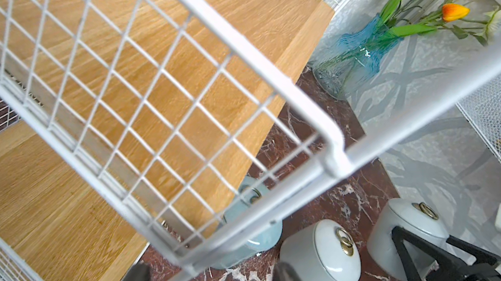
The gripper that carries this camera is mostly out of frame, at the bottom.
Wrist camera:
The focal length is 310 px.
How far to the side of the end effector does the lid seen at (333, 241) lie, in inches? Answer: Right 5.9 in.
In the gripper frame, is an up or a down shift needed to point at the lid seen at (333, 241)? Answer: Down.
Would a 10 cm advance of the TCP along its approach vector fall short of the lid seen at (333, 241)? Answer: Yes.
